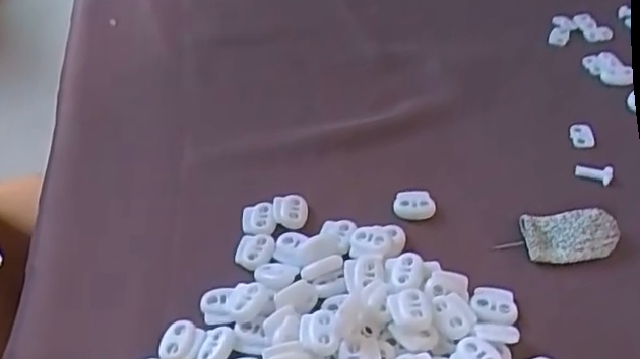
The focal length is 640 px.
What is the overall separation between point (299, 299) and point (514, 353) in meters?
0.10

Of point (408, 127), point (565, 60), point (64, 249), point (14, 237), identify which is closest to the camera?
point (408, 127)

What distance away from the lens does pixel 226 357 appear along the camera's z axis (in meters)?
0.30

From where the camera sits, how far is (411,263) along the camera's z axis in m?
0.32

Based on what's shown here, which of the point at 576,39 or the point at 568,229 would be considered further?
the point at 576,39

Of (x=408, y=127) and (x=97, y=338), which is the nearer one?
(x=408, y=127)

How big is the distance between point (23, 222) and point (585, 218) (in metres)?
0.64

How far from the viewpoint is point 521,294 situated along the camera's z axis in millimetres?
313

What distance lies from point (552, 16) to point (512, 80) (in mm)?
70

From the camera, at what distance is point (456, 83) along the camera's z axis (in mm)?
444

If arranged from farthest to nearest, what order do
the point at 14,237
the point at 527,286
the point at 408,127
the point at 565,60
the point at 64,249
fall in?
the point at 14,237
the point at 64,249
the point at 565,60
the point at 408,127
the point at 527,286

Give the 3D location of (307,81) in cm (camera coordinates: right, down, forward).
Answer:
(-0.9, -7.1, 46.6)

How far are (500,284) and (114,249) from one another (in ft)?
1.18

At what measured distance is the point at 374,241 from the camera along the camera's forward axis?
33.0 centimetres

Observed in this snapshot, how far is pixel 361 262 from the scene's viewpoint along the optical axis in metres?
0.32

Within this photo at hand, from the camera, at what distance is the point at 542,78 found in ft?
1.46

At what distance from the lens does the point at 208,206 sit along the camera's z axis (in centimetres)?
53.6

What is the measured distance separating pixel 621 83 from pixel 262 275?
0.890 feet

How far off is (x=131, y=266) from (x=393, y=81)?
29.3cm

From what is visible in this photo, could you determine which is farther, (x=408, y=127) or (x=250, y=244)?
(x=408, y=127)

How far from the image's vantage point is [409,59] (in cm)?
46.6

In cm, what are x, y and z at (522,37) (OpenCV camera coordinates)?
(15.1, -10.7, 48.0)

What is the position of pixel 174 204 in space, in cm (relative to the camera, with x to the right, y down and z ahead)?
(-12.0, 2.0, 52.9)
